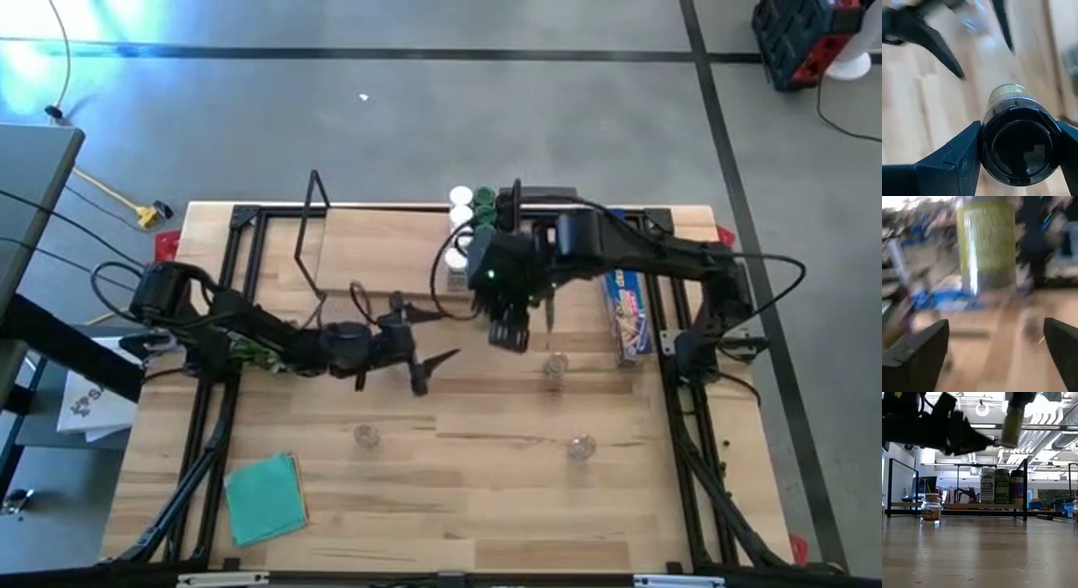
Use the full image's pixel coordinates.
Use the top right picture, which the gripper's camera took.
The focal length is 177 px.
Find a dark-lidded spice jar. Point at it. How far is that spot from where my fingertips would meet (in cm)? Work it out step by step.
Where the fingertips would meet: at (1020, 128), depth: about 10.9 cm
Dark-lidded spice jar: at (1018, 142), depth: about 9.0 cm
Forward = object depth - fingertip depth = 9.0 - 10.9 = -1.9 cm
Right of the fingertips: about -0.2 cm
Down from the fingertips: about 0.4 cm
Straight-line distance = sqrt(forward^2 + right^2 + down^2) = sqrt((-1.9)^2 + (-0.2)^2 + 0.4^2) = 2.0 cm
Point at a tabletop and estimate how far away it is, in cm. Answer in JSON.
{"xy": [889, 109], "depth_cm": 35.5}
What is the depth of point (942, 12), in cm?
35.9
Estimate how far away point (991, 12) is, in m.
0.363
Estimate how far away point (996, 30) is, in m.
0.364
